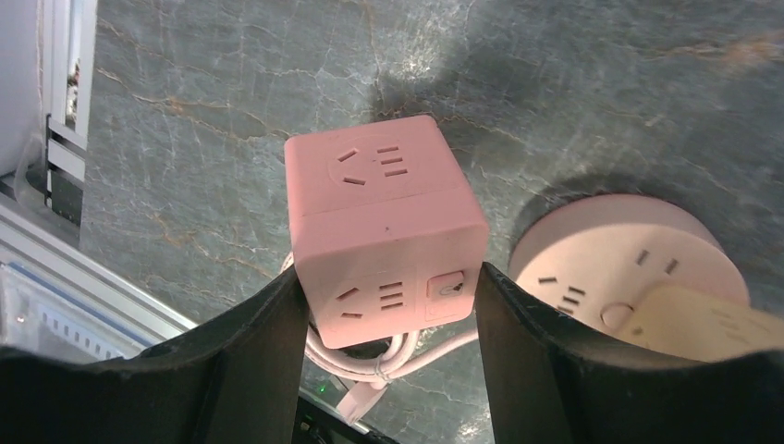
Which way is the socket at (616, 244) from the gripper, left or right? Right.
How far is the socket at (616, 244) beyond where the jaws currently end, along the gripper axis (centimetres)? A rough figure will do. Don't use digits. Two centimetres.
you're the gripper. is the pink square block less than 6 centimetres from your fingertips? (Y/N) Y.
